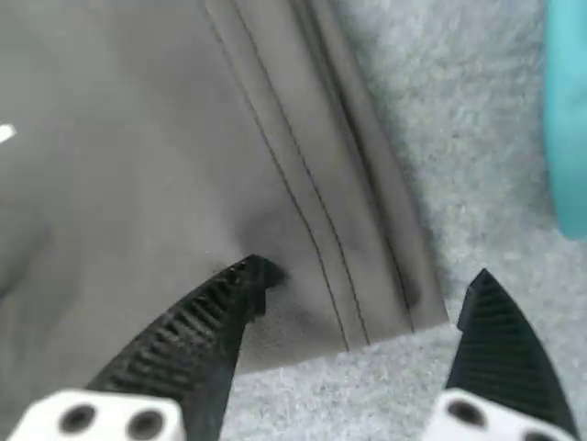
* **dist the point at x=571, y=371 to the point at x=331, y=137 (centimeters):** 12.2
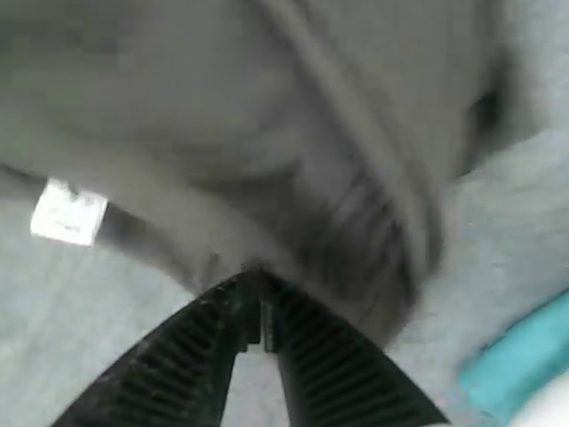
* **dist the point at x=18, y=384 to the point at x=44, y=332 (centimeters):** 3.5
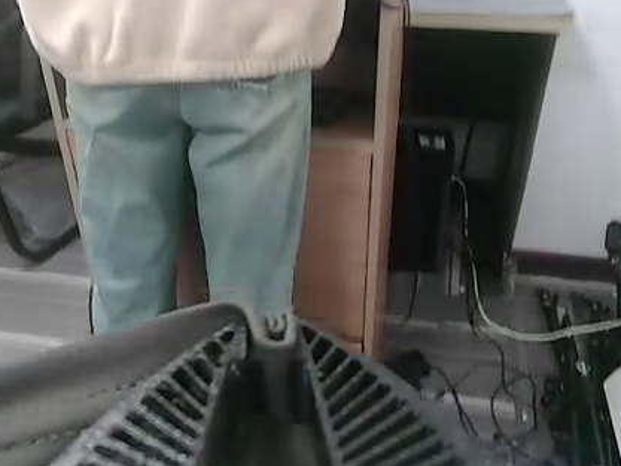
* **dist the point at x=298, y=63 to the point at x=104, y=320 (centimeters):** 49.5
